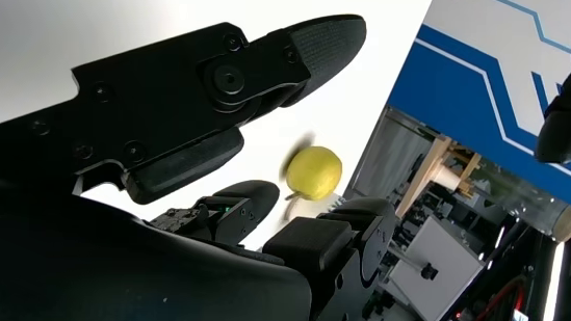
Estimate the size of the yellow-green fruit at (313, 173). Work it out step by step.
Physical size ≈ 7.1 cm
Endpoints: (299, 195), (329, 150)
Apparent size = √((329 - 299)² + (195 - 150)²) = 54 px
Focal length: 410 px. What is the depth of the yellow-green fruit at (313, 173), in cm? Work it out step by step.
Depth = focal length · physical size / apparent size = 410 · 7.1 / 54 = 53.9 cm
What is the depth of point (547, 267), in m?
4.292
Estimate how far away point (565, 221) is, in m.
1.429
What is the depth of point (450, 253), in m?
1.719
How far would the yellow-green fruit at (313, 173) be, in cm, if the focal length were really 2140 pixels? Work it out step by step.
Depth = focal length · physical size / apparent size = 2140 · 7.1 / 54 = 281.4 cm
